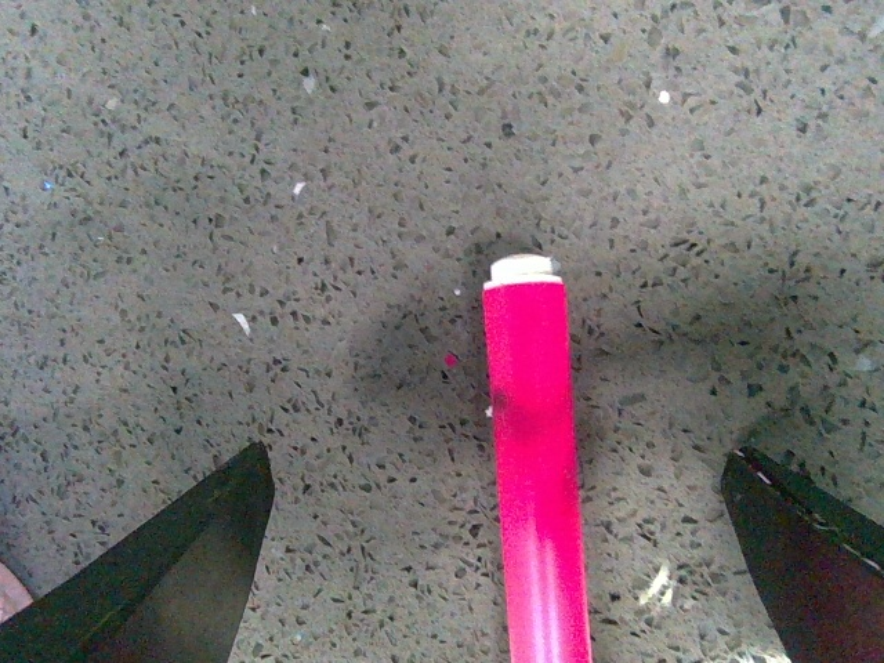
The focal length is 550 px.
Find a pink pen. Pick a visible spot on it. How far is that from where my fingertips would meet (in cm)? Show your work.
Where the fingertips would meet: at (485, 461), depth ≈ 10.0 cm
Pink pen: at (526, 307), depth ≈ 10.0 cm
Forward = object depth - fingertip depth = 10.0 - 10.0 = 0.0 cm
Right of the fingertips ≈ 0.8 cm
Down from the fingertips ≈ -2.8 cm
Straight-line distance = √(forward² + right² + down²) = √(0.0² + 0.8² + (-2.8)²) = 2.9 cm
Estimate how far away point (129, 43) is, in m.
0.137
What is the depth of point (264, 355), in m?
0.127
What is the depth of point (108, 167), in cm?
13.8
